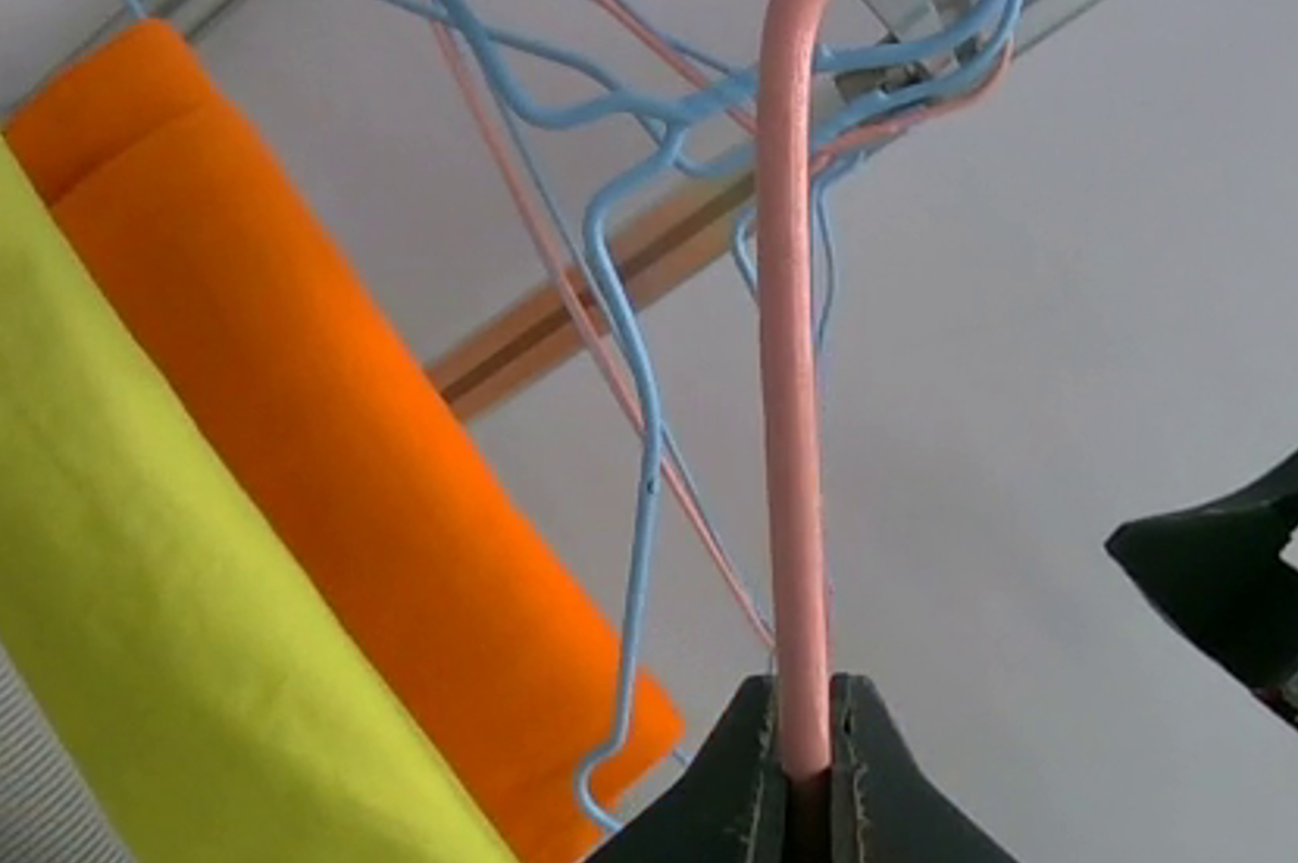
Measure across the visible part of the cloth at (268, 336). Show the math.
Physical size ≈ 26.3 cm
Edge pixels: (75, 66), (577, 768)
Apparent size = √((577 − 75)² + (768 − 66)²) = 863 px
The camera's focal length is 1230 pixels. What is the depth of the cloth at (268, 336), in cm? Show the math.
Distance from the camera = focal length × physical size / apparent size = 1230 × 26.3 / 863 = 37.5 cm
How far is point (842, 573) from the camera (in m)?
0.815
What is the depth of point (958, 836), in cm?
9.3
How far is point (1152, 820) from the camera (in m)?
0.839
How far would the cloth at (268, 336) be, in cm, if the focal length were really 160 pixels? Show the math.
Distance from the camera = focal length × physical size / apparent size = 160 × 26.3 / 863 = 4.9 cm
